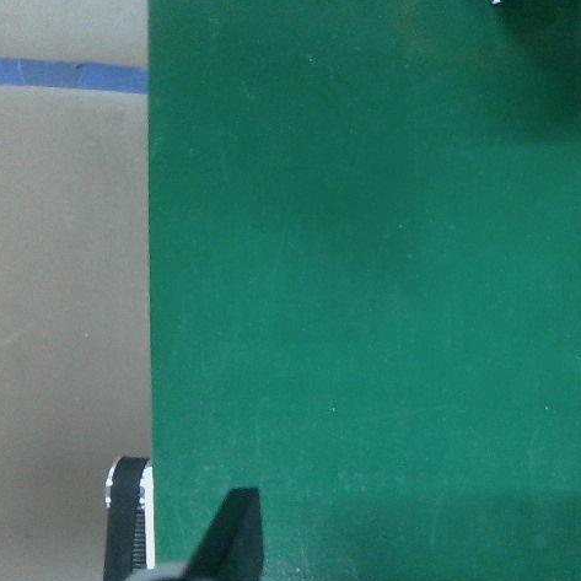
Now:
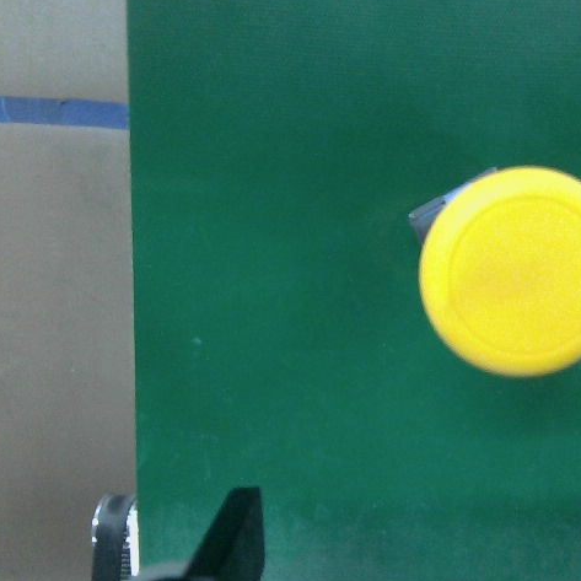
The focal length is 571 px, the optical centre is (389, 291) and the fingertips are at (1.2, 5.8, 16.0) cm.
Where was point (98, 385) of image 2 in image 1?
[113, 349]
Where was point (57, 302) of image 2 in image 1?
[71, 266]
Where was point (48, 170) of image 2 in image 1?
[64, 133]
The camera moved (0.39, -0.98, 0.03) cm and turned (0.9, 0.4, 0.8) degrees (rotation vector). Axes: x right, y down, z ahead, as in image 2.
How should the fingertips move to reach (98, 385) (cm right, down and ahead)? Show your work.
In image 1: (113, 349)
Lens distortion: small
Without the rotation = (113, 349) rotated by (-0.9, -0.4, -0.8) degrees = (108, 362)
Shift in y = 362 - 385 = -23 px
Pixels from centre = 362 - 291 = 71 px
Depth = (focal length * move down - pixels from centre * move ahead) / shift = (571 * (-0.98) - 71 * 0.03) / (-23) = (-559.58 - 2.13) / (-23) = -561.71 / (-23) = 24.4 cm
Right of the camera = (x - centre x) * depth / focal length = (98 - 389) * 24.4 / 571 = -12.4 cm
Down from the camera = (y - centre y) * depth / focal length = (385 - 291) * 24.4 / 571 = 4.0 cm
Offset = (right, down, depth) - fingertips = (-12.4, 4.0, 24.4) - (1.2, 5.8, 16.0) = (-13.6, -1.8, 8.4) cm
Between the fingers? no
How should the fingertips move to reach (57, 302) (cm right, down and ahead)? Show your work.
In image 1: (71, 266)
Lens distortion: small
Without the rotation = (71, 266) rotated by (-0.9, -0.4, -0.8) degrees = (66, 279)
Shift in y = 279 - 302 = -23 px
Pixels from centre = 279 - 291 = -12 px
Depth = (focal length * move down - pixels from centre * move ahead) / shift = (571 * (-0.98) - (-12) * 0.03) / (-23) = (-559.58 - (-0.36)) / (-23) = -559.22 / (-23) = 24.3 cm
Right of the camera = (x - centre x) * depth / focal length = (57 - 389) * 24.3 / 571 = -14.1 cm
Down from the camera = (y - centre y) * depth / focal length = (302 - 291) * 24.3 / 571 = 0.5 cm
Offset = (right, down, depth) - fingertips = (-14.1, 0.5, 24.3) - (1.2, 5.8, 16.0) = (-15.3, -5.3, 8.3) cm
Between the fingers? no
